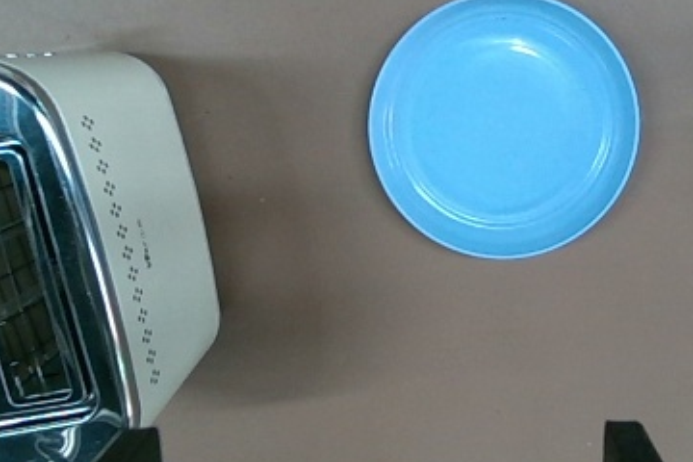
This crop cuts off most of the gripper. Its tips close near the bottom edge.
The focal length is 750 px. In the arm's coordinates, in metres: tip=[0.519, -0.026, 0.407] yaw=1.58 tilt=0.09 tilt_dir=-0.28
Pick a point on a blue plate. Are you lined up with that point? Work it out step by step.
Blue plate: at (503, 106)
Going straight down, the gripper lands at: (436, 144)
Offset right in the image: about 0.051 m
Offset up in the image: about 0.028 m
Image right, in the arm's axes = (cos(yaw), sin(yaw)) = (cos(1.58), sin(1.58)) = (-0.009, 1.000)
Image up, in the arm's axes = (-sin(yaw), cos(yaw)) = (-1.000, -0.009)
Move = offset right * image right + offset up * image up = 0.051 * (-0.009, 1.000) + 0.028 * (-1.000, -0.009) = (-0.028, 0.051) m
Target = tip + move = (0.519, -0.026) + (-0.028, 0.051) = (0.491, 0.025) m
Length of the move = sqrt((-0.028)^2 + 0.051^2) = 0.058 m
Lined up (within 0.02 m)? 0.058 >= 0.02, so no
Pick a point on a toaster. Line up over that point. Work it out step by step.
Toaster: at (47, 160)
Going straight down, the gripper lands at: (436, 144)
Offset right in the image: about -0.204 m
Offset up in the image: about 0.024 m (measured in the arm's xy plane; from this camera angle, the point appears below the landing spot)
Image right, in the arm's axes = (cos(yaw), sin(yaw)) = (cos(1.58), sin(1.58)) = (-0.009, 1.000)
Image up, in the arm's axes = (-sin(yaw), cos(yaw)) = (-1.000, -0.009)
Move = offset right * image right + offset up * image up = -0.204 * (-0.009, 1.000) + 0.024 * (-1.000, -0.009) = (-0.022, -0.204) m
Target = tip + move = (0.519, -0.026) + (-0.022, -0.204) = (0.497, -0.230) m
Length of the move = sqrt((-0.022)^2 + (-0.204)^2) = 0.205 m
Lined up before moving (within 0.02 m)? 0.205 >= 0.02, so no
